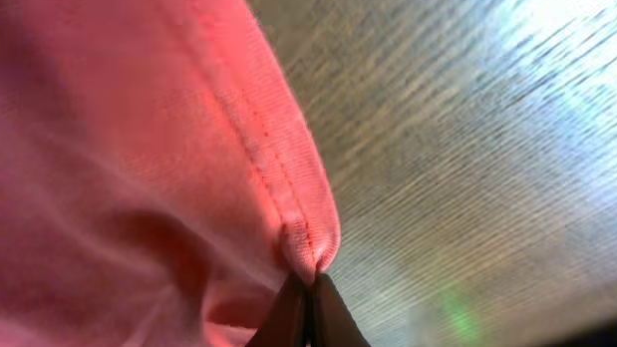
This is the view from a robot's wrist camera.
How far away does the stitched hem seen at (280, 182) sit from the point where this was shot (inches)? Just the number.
3.2
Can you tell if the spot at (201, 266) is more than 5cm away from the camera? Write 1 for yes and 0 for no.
1
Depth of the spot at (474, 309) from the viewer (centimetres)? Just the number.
11.6
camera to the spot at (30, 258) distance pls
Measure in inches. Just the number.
4.0
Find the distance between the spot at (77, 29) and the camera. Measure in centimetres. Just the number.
6.1
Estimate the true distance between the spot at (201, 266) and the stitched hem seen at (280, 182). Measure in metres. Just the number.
0.041
